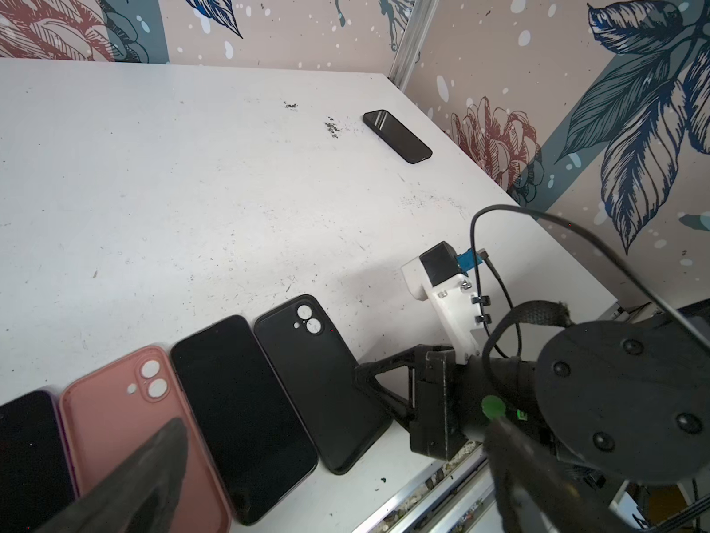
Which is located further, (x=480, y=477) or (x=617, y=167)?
(x=617, y=167)

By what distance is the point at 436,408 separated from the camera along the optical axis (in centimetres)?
20.8

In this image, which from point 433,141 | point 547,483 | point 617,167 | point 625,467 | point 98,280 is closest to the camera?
point 547,483

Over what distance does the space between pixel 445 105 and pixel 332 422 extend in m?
0.74

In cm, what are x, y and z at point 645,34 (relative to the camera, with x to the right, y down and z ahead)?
(41.9, -31.5, 45.9)

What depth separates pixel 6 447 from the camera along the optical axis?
0.625 ft

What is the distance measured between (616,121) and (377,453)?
598 millimetres

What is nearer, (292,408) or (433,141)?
(292,408)

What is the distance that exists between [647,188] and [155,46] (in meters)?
0.86

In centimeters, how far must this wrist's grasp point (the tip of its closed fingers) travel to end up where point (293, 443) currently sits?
18.7

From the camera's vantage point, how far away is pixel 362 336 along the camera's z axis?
33.5 centimetres

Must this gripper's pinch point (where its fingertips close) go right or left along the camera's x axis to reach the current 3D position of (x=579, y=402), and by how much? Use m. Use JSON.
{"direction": "right", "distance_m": 0.104}

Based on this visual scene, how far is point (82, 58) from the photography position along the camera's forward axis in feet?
1.53

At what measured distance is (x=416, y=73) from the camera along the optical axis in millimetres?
801

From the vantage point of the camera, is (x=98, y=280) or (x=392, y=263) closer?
(x=98, y=280)

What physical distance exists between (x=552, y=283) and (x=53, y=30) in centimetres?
86.5

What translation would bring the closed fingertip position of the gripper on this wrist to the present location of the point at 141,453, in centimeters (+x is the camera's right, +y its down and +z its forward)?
(-4.7, -0.5, -2.2)

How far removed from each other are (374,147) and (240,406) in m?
0.48

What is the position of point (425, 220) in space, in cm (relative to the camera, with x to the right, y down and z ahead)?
(11.1, -7.0, 49.0)

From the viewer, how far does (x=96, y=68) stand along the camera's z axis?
0.46 meters

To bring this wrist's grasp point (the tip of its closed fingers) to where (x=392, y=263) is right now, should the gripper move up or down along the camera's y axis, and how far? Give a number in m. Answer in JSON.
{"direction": "up", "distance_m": 0.054}

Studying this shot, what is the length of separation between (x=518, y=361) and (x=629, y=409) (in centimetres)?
9.4

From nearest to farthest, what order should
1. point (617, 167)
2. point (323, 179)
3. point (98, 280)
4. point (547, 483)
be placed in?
point (547, 483), point (98, 280), point (323, 179), point (617, 167)

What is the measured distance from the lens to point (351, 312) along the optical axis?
1.139 ft

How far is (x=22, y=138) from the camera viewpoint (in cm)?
33.8

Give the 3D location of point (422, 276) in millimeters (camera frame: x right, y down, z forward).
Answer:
(56, 8, 262)

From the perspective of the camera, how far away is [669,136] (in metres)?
0.47
